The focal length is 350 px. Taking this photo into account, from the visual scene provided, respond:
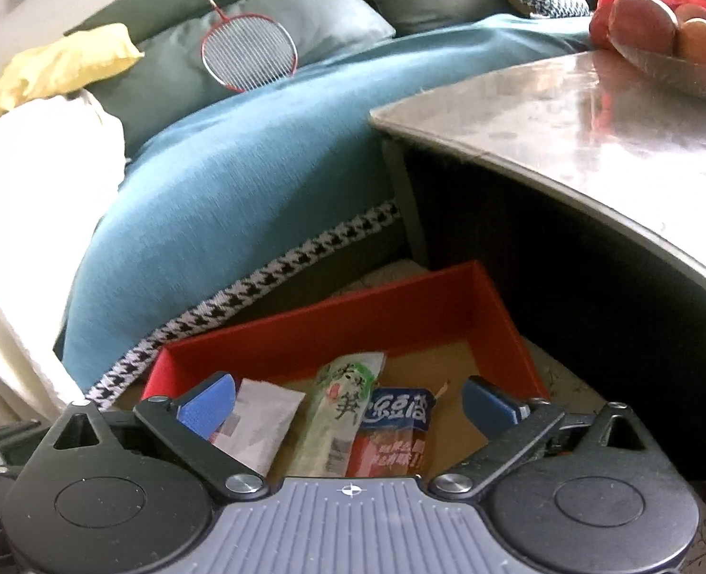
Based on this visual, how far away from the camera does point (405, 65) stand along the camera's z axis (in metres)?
0.367

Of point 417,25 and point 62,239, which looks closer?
point 62,239

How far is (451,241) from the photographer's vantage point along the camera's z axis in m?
0.314

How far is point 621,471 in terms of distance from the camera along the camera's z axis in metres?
0.049

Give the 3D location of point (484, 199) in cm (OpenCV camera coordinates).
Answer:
(8.9, -6.0, 22.5)

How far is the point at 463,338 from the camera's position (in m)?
0.283

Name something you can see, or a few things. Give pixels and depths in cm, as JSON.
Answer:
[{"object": "green packet", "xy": [343, 412], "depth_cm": 24.1}, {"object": "red box", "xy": [332, 326], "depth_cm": 27.9}, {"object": "white packet", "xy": [261, 426], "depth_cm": 25.3}, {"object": "badminton racket", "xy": [250, 60], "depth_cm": 64.4}, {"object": "dark table", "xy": [589, 141], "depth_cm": 16.6}]

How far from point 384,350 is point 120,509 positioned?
10.22 inches

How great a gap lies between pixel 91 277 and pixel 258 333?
6.75 inches

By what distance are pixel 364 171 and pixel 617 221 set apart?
0.750 ft

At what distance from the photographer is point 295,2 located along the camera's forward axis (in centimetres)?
66.6

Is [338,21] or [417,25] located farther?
[417,25]

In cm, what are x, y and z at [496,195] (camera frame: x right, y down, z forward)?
(9.1, -5.9, 20.9)

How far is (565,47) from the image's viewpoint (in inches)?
14.83

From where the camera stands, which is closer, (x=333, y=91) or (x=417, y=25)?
(x=333, y=91)

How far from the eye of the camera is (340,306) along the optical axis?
0.882ft

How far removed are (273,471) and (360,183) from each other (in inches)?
9.97

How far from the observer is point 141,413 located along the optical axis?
7.4cm
